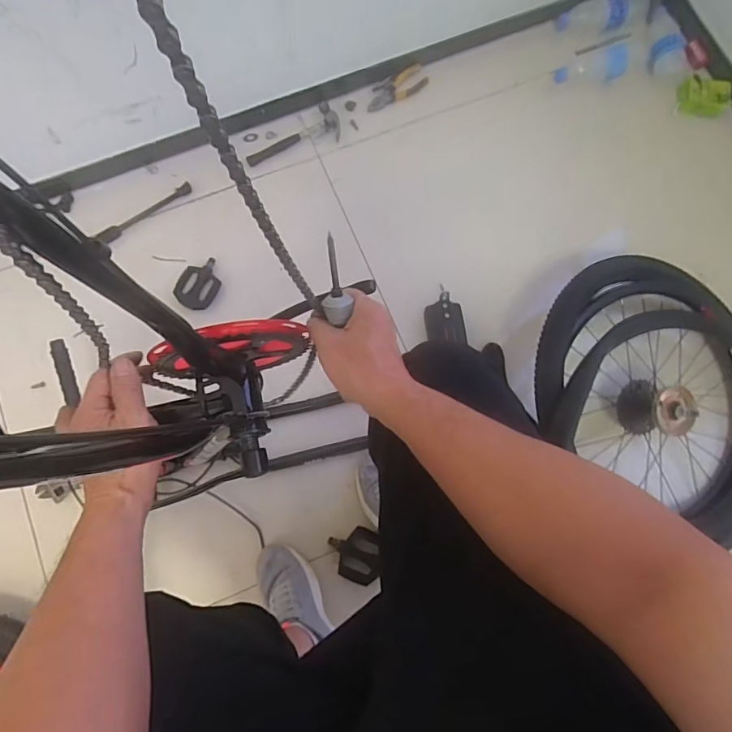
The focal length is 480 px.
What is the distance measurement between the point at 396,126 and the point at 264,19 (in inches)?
12.93

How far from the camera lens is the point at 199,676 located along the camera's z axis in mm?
447

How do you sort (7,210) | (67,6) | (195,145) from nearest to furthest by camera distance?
(7,210), (67,6), (195,145)

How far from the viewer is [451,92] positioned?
106.6 centimetres

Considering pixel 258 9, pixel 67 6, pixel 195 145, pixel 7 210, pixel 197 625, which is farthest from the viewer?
pixel 195 145

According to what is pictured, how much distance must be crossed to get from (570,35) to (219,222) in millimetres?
868

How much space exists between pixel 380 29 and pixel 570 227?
0.672 meters

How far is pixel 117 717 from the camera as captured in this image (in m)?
0.271

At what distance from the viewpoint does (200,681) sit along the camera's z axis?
44.3 centimetres

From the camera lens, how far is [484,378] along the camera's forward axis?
48.4cm

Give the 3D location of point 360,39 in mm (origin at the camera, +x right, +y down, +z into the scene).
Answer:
(-11, -712, 1048)

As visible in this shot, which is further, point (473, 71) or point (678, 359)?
point (473, 71)

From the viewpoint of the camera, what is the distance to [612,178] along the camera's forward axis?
116.9cm

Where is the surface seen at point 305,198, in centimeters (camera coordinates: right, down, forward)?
(-13.3, -36.8, 105.8)

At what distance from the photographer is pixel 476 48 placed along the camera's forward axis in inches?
43.70

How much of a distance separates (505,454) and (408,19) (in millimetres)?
1072

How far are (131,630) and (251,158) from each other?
0.976m

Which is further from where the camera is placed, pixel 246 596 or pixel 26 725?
pixel 246 596

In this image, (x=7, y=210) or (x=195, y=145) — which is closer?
(x=7, y=210)

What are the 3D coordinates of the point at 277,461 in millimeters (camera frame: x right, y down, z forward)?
(-163, 175, 885)

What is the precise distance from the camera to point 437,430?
365mm

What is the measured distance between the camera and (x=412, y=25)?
3.457 feet

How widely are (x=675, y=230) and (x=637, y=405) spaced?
0.515 meters
